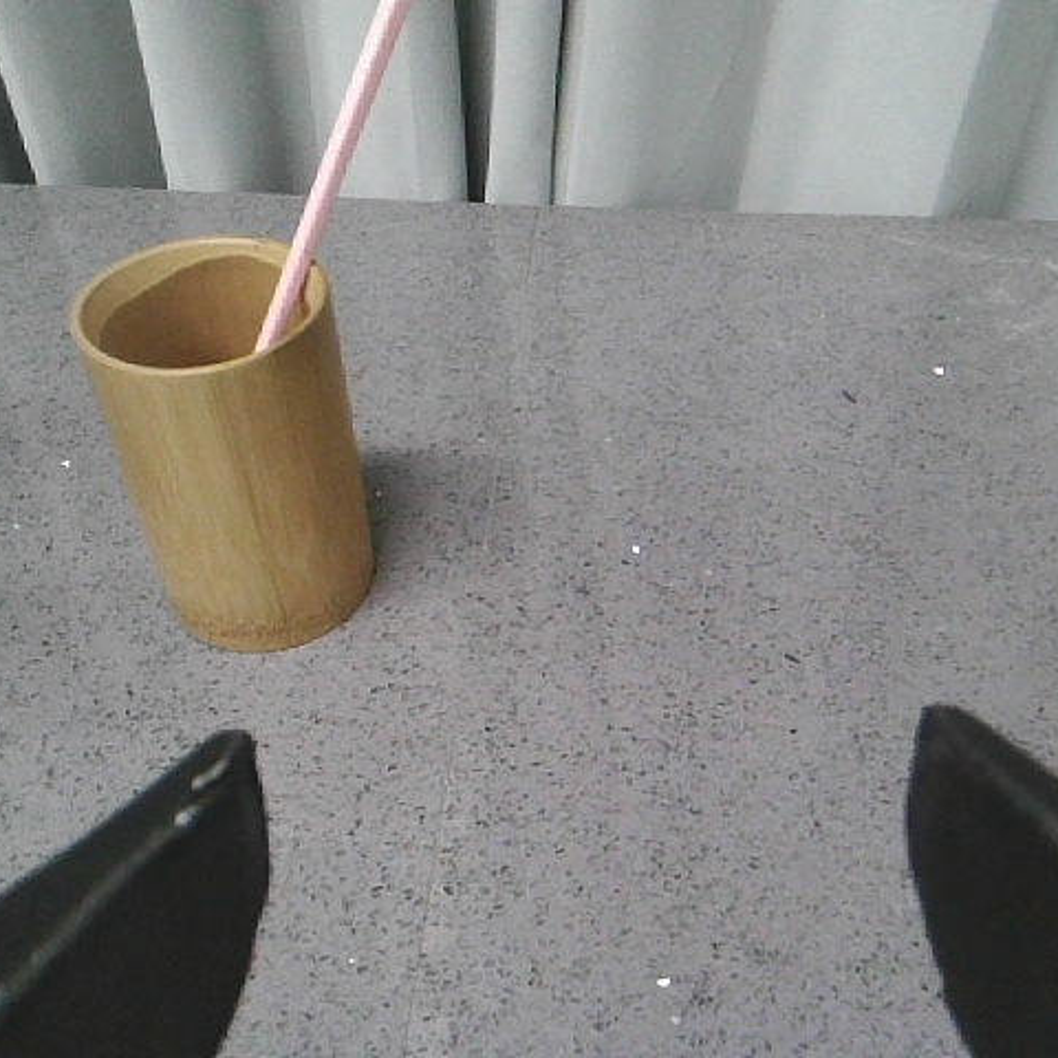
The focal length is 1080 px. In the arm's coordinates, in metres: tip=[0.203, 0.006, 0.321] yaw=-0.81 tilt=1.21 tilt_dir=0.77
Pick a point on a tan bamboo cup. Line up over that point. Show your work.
Tan bamboo cup: pixel (236, 441)
Where the gripper would land: below the picture
Error right in the picture: about -0.112 m
Error up in the picture: about 0.198 m
Picture right, in the arm's axes = (cos(yaw), sin(yaw)) = (cos(-0.81), sin(-0.81)) = (0.689, -0.724)
Picture up, in the arm's axes = (-sin(yaw), cos(yaw)) = (0.724, 0.689)
Move = error right * picture right + error up * picture up = -0.112 * (0.689, -0.724) + 0.198 * (0.724, 0.689) = (0.066, 0.218) m
Target = tip + move = (0.203, 0.006) + (0.066, 0.218) = (0.269, 0.224) m
Distance to move = sqrt(0.066^2 + 0.218^2) = 0.228 m
Lined up to begin with (within 0.02 m)? 0.228 >= 0.02, so no
